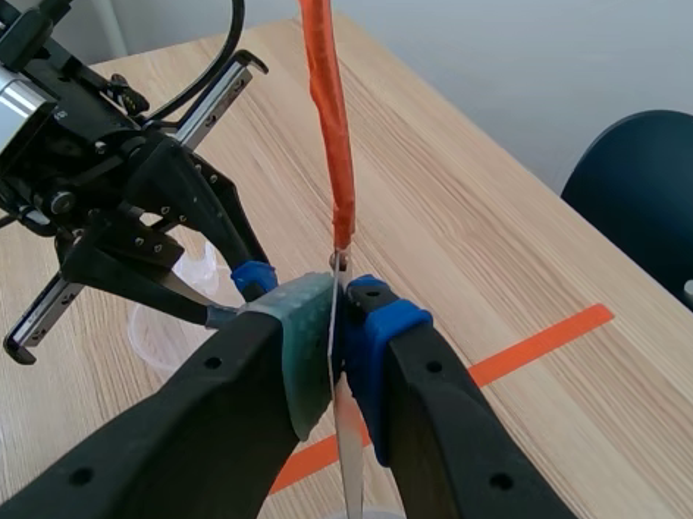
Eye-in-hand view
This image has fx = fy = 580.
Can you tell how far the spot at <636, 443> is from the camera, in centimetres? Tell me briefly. Looking through the camera, the spot at <636, 443> is about 40.0 centimetres away.
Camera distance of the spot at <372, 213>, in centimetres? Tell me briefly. The camera sees the spot at <372, 213> at a depth of 58.9 centimetres.
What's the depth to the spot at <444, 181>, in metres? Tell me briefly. Measured from the camera, the spot at <444, 181> is 0.618 metres away.
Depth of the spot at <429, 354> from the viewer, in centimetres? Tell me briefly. From the lens, the spot at <429, 354> is about 9.2 centimetres away.
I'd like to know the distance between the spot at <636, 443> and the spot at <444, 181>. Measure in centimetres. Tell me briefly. The distance separating the spot at <636, 443> and the spot at <444, 181> is roughly 32.8 centimetres.
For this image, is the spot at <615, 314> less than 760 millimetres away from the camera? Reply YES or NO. YES.
